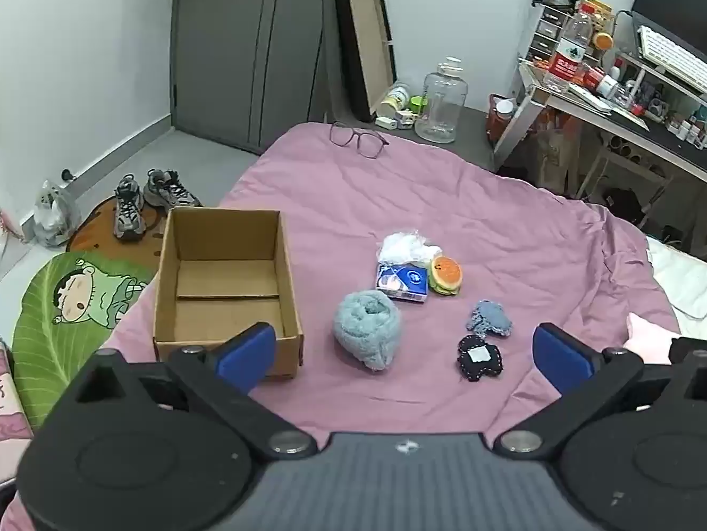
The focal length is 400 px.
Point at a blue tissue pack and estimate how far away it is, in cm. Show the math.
Location: (396, 281)
Edges: (376, 278), (427, 285)
Apparent size = √((427 - 376)² + (285 - 278)²) = 51 px
Real size ≈ 7.4 cm
Depth = focal length · real size / apparent size = 400 · 7.4 / 51 = 58.0 cm
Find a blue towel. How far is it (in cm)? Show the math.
Location: (367, 324)
Edges: (341, 302), (396, 347)
Apparent size = √((396 - 341)² + (347 - 302)²) = 71 px
Real size ≈ 8.7 cm
Depth = focal length · real size / apparent size = 400 · 8.7 / 71 = 49.0 cm
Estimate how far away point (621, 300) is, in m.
0.663
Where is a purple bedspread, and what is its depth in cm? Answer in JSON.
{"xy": [562, 262], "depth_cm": 71.3}
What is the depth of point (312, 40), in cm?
130.3
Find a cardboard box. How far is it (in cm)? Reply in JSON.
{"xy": [225, 276], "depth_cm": 50.8}
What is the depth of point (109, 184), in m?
1.230
